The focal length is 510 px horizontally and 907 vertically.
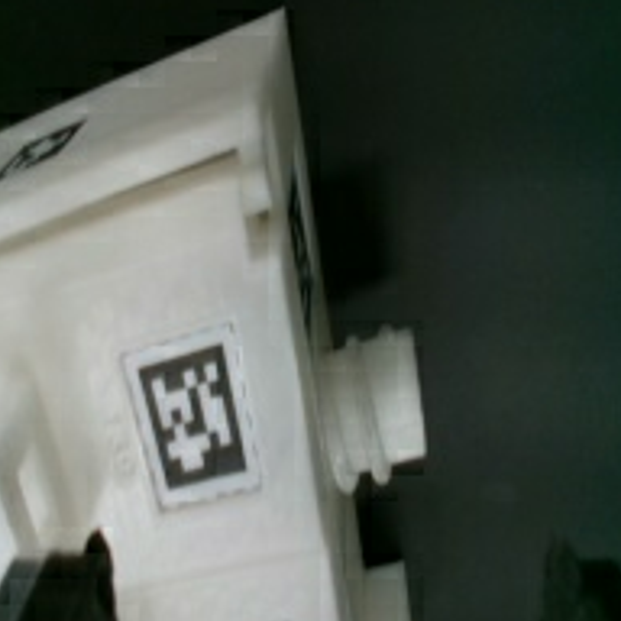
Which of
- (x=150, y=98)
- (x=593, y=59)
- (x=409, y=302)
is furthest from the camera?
(x=409, y=302)

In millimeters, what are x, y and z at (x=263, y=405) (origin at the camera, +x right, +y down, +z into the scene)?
(-10, 12, 112)

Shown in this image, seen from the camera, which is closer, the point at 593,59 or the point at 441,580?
the point at 593,59

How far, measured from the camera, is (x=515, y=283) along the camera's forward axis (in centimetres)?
16.3

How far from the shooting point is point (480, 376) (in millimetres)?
173

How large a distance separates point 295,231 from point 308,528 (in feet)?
0.132

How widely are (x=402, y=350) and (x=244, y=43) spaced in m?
0.062

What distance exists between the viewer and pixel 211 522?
0.400ft

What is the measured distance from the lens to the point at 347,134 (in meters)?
0.153

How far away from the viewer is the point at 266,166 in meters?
0.103

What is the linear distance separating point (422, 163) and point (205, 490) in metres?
0.084

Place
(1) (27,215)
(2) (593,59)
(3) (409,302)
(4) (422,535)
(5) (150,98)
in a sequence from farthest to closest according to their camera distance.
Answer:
(4) (422,535) → (3) (409,302) → (2) (593,59) → (5) (150,98) → (1) (27,215)

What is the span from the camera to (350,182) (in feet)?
0.515

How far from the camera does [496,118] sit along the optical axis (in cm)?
15.0

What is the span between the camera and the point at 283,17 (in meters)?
0.143

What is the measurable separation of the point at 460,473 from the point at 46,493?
13.3cm

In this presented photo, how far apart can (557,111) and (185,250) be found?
10.9 centimetres

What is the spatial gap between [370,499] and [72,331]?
113 mm

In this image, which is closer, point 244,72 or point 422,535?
point 244,72

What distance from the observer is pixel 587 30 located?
0.470 feet

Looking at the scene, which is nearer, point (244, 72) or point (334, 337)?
point (244, 72)

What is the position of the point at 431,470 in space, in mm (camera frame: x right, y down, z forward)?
(43, 32, 184)

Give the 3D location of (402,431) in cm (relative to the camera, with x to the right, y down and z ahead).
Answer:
(2.4, 1.8, 13.4)
